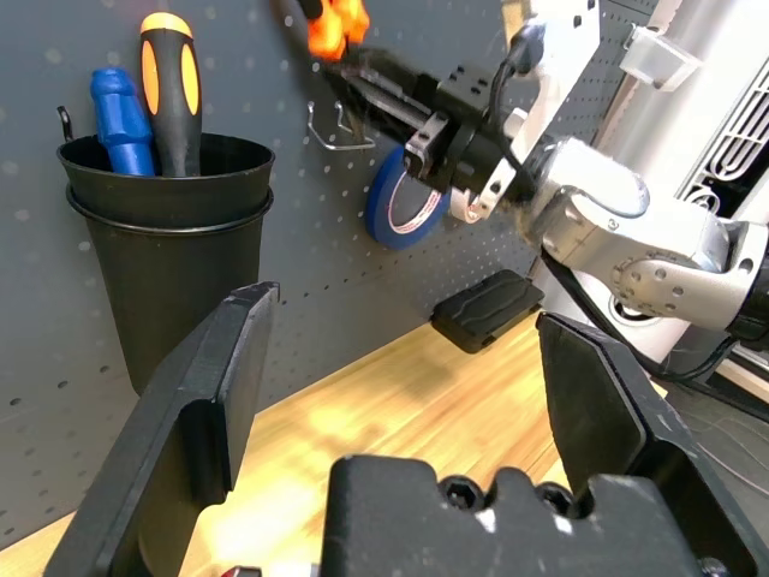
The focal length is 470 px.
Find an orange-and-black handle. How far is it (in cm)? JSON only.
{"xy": [170, 63], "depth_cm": 21.1}
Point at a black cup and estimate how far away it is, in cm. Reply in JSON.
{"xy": [177, 241], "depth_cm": 19.9}
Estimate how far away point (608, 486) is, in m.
0.065
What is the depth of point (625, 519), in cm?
6.0
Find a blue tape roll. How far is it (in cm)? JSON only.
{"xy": [399, 237], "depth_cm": 45.2}
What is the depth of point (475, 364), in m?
0.600
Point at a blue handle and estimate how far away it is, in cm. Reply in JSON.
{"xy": [124, 126], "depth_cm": 20.7}
